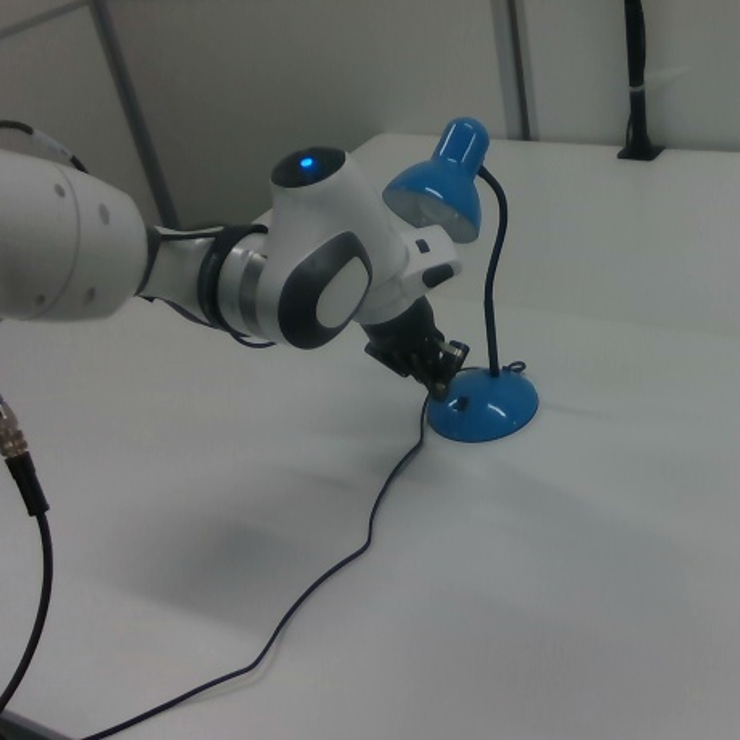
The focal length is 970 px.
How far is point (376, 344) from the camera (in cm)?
101.9
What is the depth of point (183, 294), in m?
0.883
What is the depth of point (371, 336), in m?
1.010
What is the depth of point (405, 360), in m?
1.067
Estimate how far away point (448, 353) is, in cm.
104.2
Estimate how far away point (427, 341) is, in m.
1.028
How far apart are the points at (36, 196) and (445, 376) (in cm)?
52.7
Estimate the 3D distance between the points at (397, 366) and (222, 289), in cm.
27.5
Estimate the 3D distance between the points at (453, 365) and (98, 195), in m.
0.456
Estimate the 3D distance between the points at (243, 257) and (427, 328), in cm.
22.5
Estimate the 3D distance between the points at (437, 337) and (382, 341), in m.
0.063
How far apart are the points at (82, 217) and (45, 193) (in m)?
0.028
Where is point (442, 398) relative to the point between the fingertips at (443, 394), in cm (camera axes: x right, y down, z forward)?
-0.1, 0.5, -1.3
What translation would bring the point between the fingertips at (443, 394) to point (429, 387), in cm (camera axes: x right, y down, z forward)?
-1.5, -0.8, -2.5
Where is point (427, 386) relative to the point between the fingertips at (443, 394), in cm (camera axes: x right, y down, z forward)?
-1.7, -1.0, -2.7
